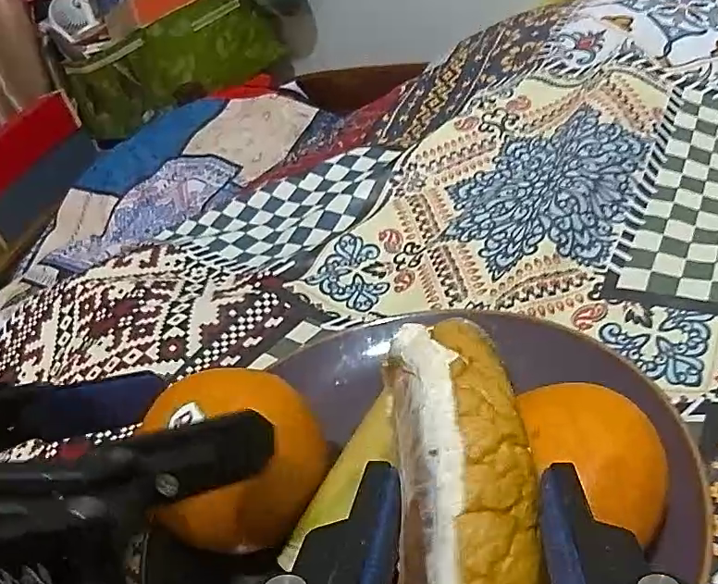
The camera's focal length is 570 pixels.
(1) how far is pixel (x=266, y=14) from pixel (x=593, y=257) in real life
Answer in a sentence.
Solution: That's roughly 155.1 cm.
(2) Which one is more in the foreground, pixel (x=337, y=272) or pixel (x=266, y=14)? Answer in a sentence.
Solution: Pixel (x=337, y=272) is nearer the lens.
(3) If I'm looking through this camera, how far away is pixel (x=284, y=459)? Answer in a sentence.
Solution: I'd estimate 17.0 cm.
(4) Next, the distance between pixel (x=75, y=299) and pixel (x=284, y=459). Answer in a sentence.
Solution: It comes to 26.6 cm.
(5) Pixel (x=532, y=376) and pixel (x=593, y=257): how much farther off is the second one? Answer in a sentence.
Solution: Pixel (x=593, y=257) is farther by 6.1 cm.
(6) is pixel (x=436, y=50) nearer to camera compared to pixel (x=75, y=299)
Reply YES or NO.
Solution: NO
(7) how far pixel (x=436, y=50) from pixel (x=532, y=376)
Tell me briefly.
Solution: Just about 140.7 cm.
